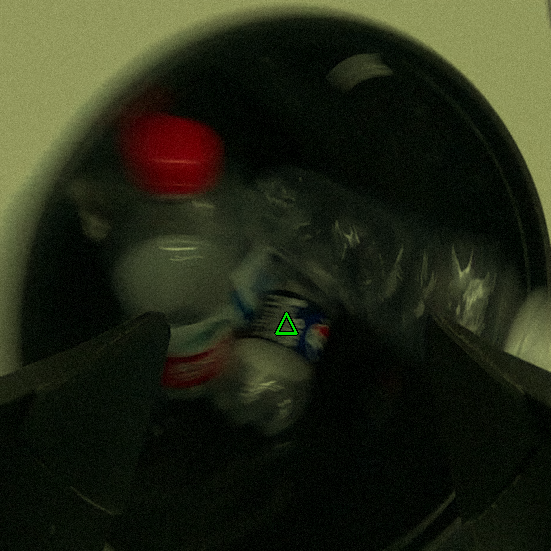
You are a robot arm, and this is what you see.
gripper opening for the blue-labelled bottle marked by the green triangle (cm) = 5.6
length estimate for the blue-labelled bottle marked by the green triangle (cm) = 10.5
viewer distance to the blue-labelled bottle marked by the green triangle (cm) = 32.3
